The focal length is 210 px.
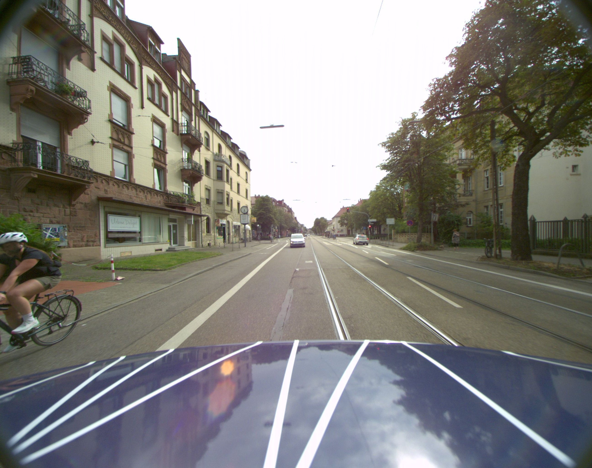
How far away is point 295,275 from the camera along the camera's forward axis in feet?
28.7

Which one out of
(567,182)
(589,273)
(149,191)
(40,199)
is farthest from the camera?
(567,182)

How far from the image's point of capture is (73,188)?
34.4 feet

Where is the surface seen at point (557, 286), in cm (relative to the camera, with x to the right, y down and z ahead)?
(857, 165, 685)

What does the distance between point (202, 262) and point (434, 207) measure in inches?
964

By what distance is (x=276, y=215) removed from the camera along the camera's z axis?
2482 inches

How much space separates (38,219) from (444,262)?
20.9 meters

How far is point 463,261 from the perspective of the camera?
12.7 meters

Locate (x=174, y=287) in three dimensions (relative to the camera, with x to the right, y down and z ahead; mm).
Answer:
(-4214, 1745, 7120)

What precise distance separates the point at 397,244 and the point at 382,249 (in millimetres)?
7637

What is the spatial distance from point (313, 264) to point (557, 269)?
33.6 ft

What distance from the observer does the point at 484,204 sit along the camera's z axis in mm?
23509

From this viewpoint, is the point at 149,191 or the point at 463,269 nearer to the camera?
the point at 463,269

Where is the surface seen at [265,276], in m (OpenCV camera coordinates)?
(-1.28, 1.64, 8.52)

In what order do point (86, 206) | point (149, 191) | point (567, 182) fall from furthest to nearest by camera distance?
1. point (567, 182)
2. point (149, 191)
3. point (86, 206)

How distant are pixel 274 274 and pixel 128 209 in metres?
12.1

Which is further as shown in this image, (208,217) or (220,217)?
(220,217)

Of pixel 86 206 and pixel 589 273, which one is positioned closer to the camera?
pixel 589 273

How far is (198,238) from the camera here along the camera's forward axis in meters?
23.2

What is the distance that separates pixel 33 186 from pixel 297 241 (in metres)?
19.6

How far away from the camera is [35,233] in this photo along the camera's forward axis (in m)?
7.59

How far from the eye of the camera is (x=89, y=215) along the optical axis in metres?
11.5

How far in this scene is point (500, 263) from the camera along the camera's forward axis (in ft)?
34.7
